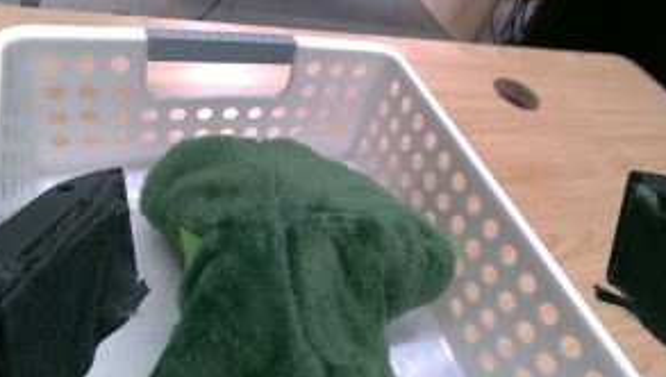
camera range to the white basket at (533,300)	21.6 centimetres
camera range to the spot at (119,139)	26.4 centimetres
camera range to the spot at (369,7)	202.5 centimetres
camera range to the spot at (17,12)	35.1 centimetres
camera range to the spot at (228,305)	17.7 centimetres
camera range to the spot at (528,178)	39.3 centimetres
